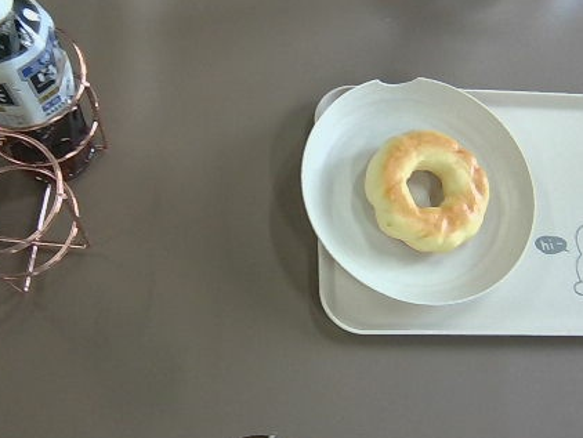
From the camera, how far is the spot at pixel (253, 101)?
[A] 57 cm
[B] 34 cm
[C] 12 cm
[D] 20 cm
-> A
Tell me the distance from the viewpoint to the spot at pixel (567, 268).
[A] 56 cm
[B] 116 cm
[C] 27 cm
-> A
How far does the camera sit from the spot at pixel (87, 236)?
[A] 51 cm
[B] 32 cm
-> A
How far apart are the spot at pixel (87, 236) and the spot at pixel (567, 268) in real space, point to point?
[A] 11 cm
[B] 21 cm
[C] 40 cm
[D] 5 cm
-> C
distance from camera to the spot at pixel (235, 355)?
[A] 50 cm
[B] 512 cm
[C] 235 cm
[D] 108 cm
-> A
What's the camera depth reading for the spot at pixel (71, 37)?
[A] 112 cm
[B] 57 cm
-> B
